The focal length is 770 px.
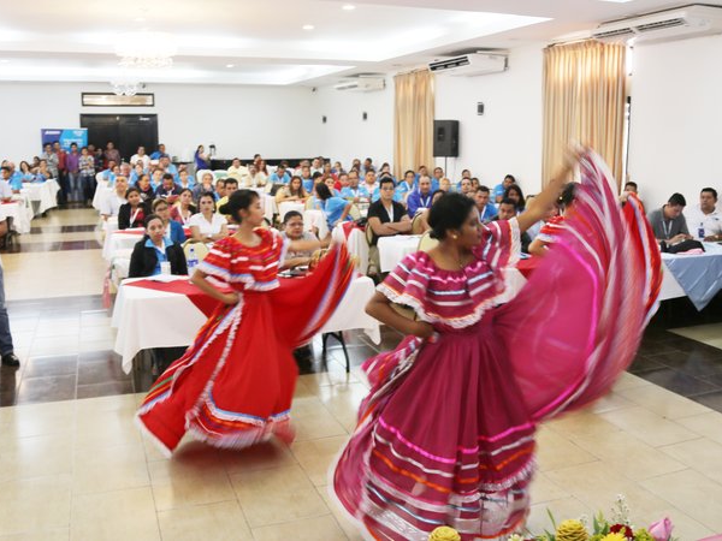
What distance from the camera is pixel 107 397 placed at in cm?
538

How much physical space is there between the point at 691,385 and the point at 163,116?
1903cm

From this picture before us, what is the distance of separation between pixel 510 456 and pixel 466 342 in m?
0.48

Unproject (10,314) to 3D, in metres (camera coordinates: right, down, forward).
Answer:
(-3.52, 0.44, 7.80)

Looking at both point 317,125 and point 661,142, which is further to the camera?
point 317,125

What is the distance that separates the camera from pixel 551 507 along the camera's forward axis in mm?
3682

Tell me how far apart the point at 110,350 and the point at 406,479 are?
4.26 meters

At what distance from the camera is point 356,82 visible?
18117 millimetres

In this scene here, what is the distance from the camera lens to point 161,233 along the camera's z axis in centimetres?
600

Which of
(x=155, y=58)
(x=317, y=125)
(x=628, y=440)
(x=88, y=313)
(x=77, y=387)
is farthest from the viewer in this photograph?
(x=317, y=125)

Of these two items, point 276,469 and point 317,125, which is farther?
point 317,125

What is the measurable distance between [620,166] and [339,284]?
6604 mm

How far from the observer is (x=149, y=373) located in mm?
5887

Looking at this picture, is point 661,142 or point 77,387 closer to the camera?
point 77,387

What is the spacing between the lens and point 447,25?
1170 cm

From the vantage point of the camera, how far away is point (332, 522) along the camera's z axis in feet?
11.8

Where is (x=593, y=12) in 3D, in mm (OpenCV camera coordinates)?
(2607, -2890, 8550)

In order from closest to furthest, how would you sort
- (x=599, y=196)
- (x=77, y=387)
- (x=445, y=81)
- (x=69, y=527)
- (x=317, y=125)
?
(x=599, y=196), (x=69, y=527), (x=77, y=387), (x=445, y=81), (x=317, y=125)

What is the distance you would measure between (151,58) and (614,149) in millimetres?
6733

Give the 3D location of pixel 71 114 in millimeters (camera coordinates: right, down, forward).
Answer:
(-7961, -4291, 21366)

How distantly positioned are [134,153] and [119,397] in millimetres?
18048

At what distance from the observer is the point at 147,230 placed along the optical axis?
19.4 feet

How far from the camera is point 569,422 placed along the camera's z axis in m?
4.83
